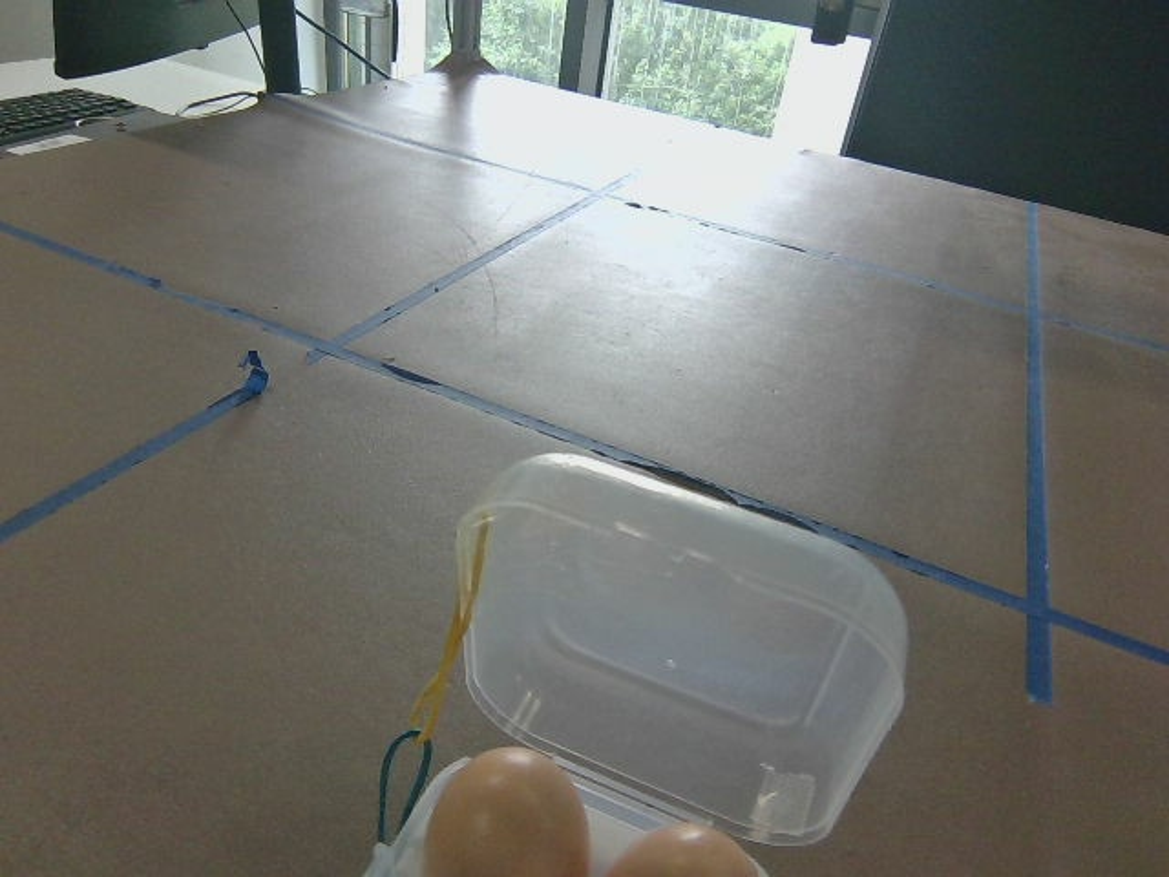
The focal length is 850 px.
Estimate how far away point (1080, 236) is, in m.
0.922
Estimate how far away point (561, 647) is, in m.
0.231
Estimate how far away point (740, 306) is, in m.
0.639
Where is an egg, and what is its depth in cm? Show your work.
Position in the image: (508, 813)
Edge pixels: (433, 812), (583, 812)
Apparent span = 583 - 433 = 150 px
True span ≈ 3.7 cm
Depth = focal length * true span / apparent span = 850 * 3.7 / 150 = 21.0 cm
